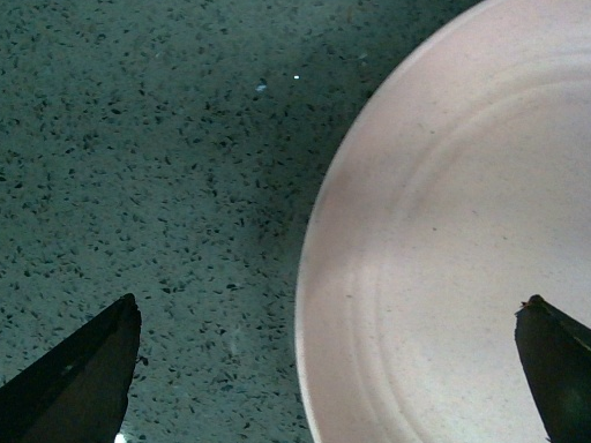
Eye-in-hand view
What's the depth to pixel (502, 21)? 147 mm or so.
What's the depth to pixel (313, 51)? 164 mm or so.
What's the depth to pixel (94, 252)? 160 mm or so.
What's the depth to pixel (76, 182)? 160 mm or so.
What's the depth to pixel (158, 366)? 162 mm or so.
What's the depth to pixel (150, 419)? 162 mm or so.
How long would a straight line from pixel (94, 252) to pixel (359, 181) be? Around 96 mm.
